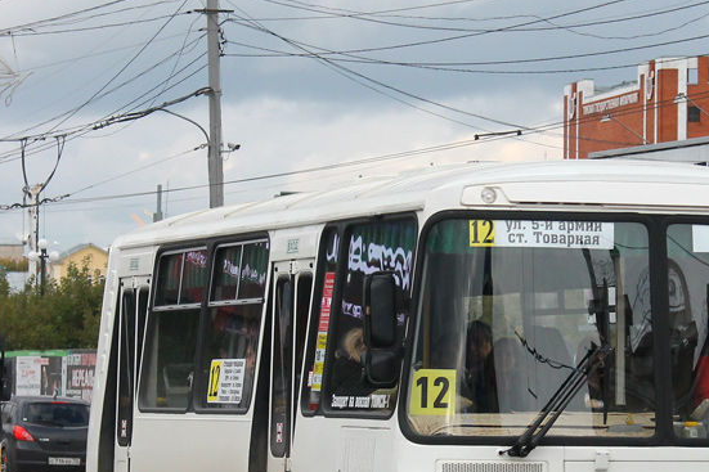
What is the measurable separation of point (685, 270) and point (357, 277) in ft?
5.41

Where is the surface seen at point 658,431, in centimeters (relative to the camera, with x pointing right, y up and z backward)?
(138, -89, -861)

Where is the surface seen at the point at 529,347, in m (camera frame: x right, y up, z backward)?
(0.78, -0.50, -8.58)

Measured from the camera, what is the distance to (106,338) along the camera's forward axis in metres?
13.0

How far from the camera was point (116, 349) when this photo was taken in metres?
12.9

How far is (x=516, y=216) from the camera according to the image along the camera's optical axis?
8777mm

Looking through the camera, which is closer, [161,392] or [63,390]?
[161,392]

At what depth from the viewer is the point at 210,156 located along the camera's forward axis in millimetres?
34245

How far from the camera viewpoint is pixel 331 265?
32.1 feet

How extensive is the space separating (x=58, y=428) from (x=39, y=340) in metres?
35.8

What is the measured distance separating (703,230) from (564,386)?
1066 millimetres

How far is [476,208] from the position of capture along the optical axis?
28.8 ft

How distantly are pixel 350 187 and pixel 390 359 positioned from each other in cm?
188

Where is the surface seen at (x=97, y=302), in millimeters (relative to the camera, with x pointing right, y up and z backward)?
(-8835, -2325, -67068)

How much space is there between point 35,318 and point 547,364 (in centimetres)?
6513

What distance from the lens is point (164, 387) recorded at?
1182 centimetres

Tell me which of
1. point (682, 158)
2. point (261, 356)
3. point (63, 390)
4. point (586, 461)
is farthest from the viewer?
point (63, 390)

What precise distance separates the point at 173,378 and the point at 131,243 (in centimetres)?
149

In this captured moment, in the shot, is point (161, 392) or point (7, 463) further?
point (7, 463)

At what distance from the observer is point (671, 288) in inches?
346

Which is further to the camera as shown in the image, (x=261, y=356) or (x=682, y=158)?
(x=682, y=158)

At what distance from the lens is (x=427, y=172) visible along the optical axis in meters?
9.61

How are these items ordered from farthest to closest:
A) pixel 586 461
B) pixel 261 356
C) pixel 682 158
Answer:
pixel 682 158 → pixel 261 356 → pixel 586 461
